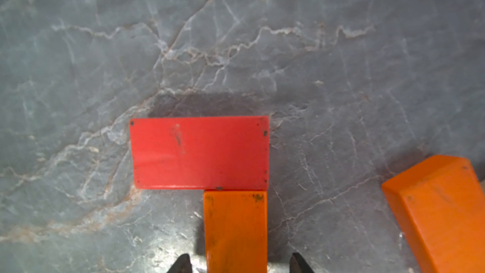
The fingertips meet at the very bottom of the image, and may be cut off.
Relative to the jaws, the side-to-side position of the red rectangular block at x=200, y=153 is 0.02 m left.
